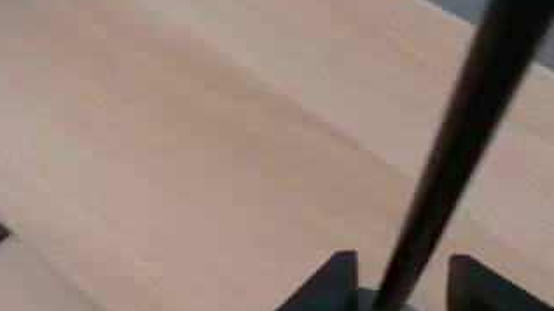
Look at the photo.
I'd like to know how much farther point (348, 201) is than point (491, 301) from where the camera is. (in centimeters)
roughly 12.9 cm
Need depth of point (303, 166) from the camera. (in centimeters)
roughly 21.6 cm
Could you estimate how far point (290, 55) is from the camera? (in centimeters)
roughly 24.8 cm
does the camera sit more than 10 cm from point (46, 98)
yep
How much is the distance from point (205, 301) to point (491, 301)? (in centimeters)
roughly 12.5 cm
